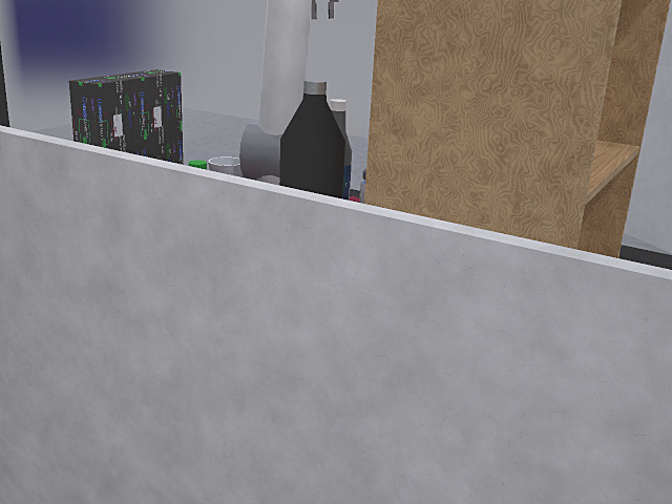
Estimate the distance from the camera to the spot at 601,156.
(A) 508.0 cm
(B) 286.2 cm
(C) 161.3 cm
(D) 90.9 cm
(D) 90.9 cm
Give me the range from the camera to the spot at 639,250.
(A) 132.2 cm
(B) 41.2 cm
(C) 73.8 cm
(D) 236.9 cm
(A) 132.2 cm
The spot at 609,222 or the spot at 232,394: which one is farther away from the camera?
(A) the spot at 609,222
(B) the spot at 232,394
(A) the spot at 609,222
What distance is the spot at 561,51 from the camera at?
(A) 69.6 cm
(B) 151.4 cm
(A) 69.6 cm
Quick one: depth of the spot at 624,215?
(A) 170.4 cm
(B) 102.2 cm
(B) 102.2 cm
Camera distance of the spot at 37,356?
(A) 322.6 cm
(B) 89.0 cm
(C) 169.4 cm
(D) 46.7 cm
(B) 89.0 cm
Between the spot at 232,394 and the spot at 624,215, what's the distance?
(A) 62.3 cm
(B) 31.4 cm
(A) 62.3 cm
